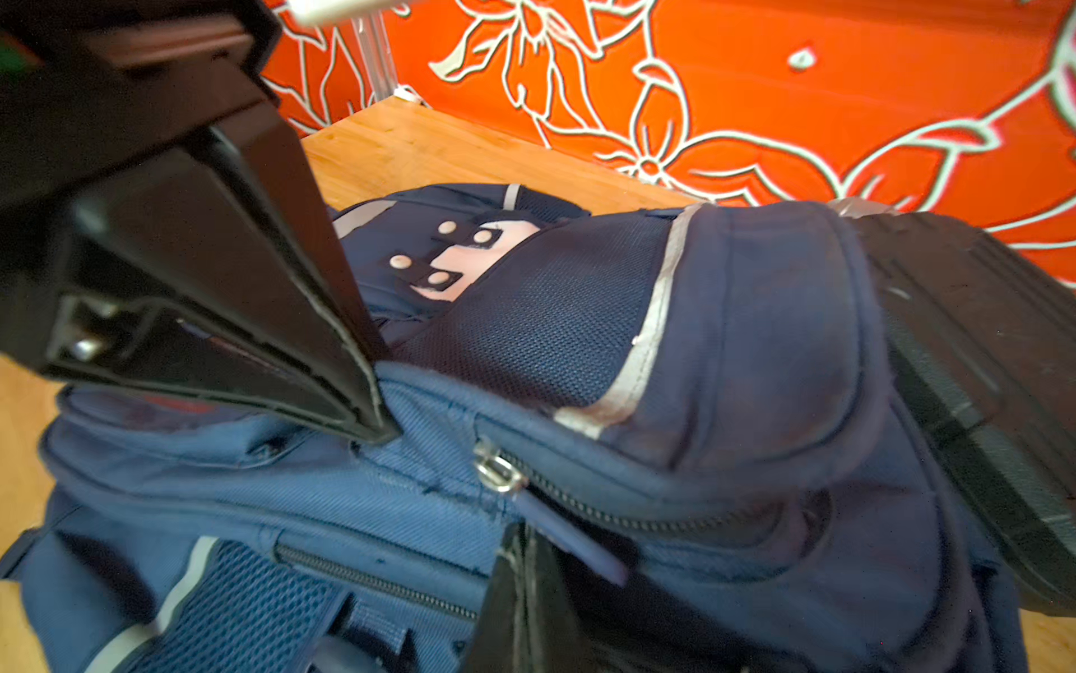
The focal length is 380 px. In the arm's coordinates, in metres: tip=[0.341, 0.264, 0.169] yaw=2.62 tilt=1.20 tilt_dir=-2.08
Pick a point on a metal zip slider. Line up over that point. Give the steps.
Metal zip slider: pixel (499, 470)
Where the gripper would land: (521, 539)
Error right in the image ~ -0.003 m
Error up in the image ~ 0.007 m
Image right, in the arm's axes = (cos(yaw), sin(yaw)) = (cos(2.62), sin(2.62)) = (-0.867, 0.498)
Image up, in the arm's axes = (-sin(yaw), cos(yaw)) = (-0.498, -0.867)
Move = error right * image right + error up * image up = -0.003 * (-0.867, 0.498) + 0.007 * (-0.498, -0.867) = (-0.001, -0.008) m
Goal = tip + move = (0.341, 0.264) + (-0.001, -0.008) = (0.340, 0.256) m
Length of the move = sqrt((-0.001)**2 + (-0.008)**2) = 0.008 m
Lined up already (within 0.02 m)? 0.008 < 0.02, so yes
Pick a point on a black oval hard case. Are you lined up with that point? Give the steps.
Black oval hard case: pixel (961, 361)
Where the gripper would land: (521, 539)
Error right in the image ~ 0.256 m
Error up in the image ~ 0.104 m
Image right, in the arm's axes = (cos(yaw), sin(yaw)) = (cos(2.62), sin(2.62)) = (-0.867, 0.498)
Image up, in the arm's axes = (-sin(yaw), cos(yaw)) = (-0.498, -0.867)
Move = error right * image right + error up * image up = 0.256 * (-0.867, 0.498) + 0.104 * (-0.498, -0.867) = (-0.274, 0.037) m
Goal = tip + move = (0.341, 0.264) + (-0.274, 0.037) = (0.067, 0.301) m
Length of the move = sqrt((-0.274)**2 + 0.037**2) = 0.276 m
Lined up (within 0.02 m)? 0.276 >= 0.02, so no
